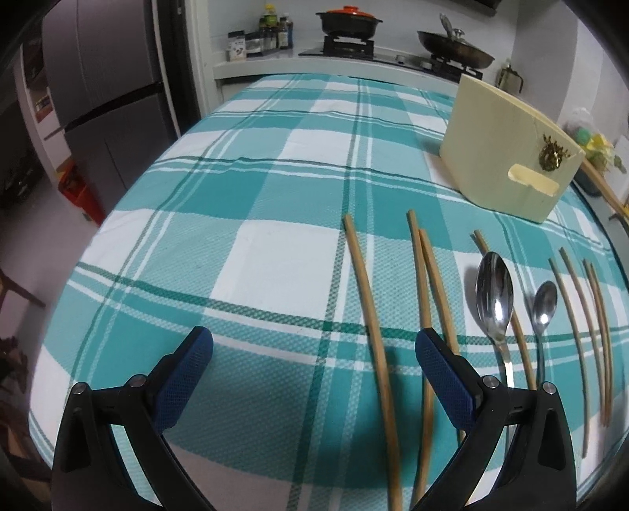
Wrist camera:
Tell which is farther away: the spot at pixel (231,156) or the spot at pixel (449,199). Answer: The spot at pixel (231,156)
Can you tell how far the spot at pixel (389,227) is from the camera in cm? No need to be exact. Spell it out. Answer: Nineteen centimetres
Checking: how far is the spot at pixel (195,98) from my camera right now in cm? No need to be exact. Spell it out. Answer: Fifty-five centimetres
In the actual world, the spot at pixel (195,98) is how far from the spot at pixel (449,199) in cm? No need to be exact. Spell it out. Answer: Seventy-three centimetres
